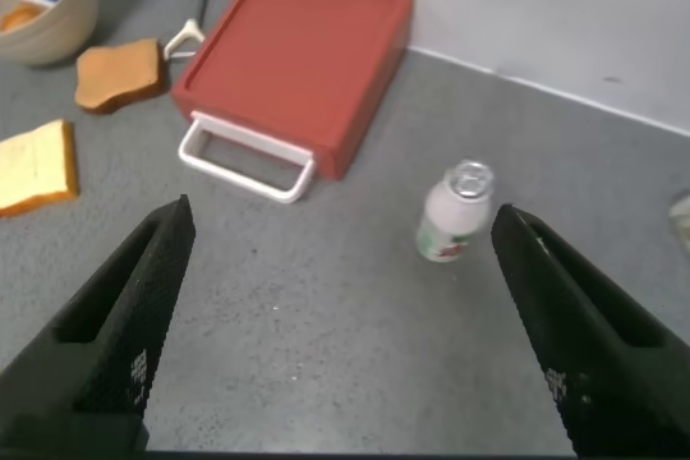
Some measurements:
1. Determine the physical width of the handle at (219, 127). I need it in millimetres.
About 59 mm.
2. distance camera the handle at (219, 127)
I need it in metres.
Approximately 0.455 m.
